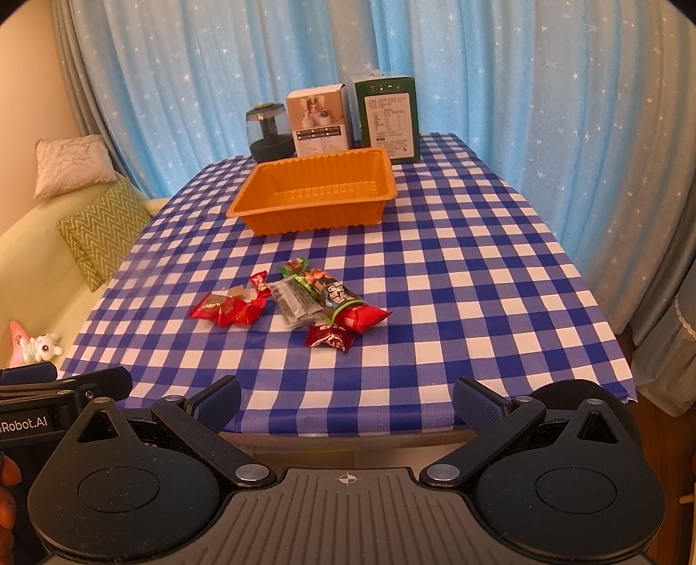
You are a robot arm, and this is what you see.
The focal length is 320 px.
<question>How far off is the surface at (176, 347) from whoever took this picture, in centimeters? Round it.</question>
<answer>39 cm</answer>
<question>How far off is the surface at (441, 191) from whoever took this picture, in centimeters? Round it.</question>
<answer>58 cm</answer>
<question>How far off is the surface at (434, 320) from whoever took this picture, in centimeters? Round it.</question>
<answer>36 cm</answer>
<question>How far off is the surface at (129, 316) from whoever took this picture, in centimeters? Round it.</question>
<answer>45 cm</answer>
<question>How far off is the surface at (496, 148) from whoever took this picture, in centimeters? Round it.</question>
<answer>89 cm</answer>
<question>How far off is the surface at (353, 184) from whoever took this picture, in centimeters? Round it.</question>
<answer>63 cm</answer>
